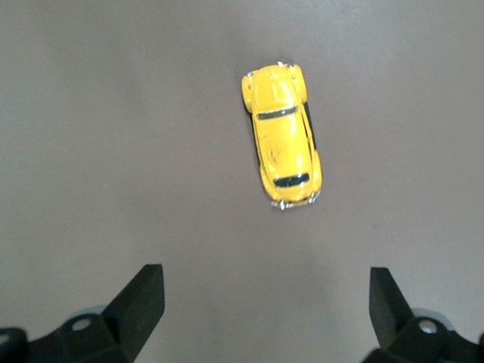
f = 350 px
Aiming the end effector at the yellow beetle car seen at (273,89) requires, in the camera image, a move up.
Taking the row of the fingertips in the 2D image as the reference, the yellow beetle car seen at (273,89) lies above it.
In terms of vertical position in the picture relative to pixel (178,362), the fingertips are further up.
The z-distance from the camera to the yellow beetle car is 246 mm.
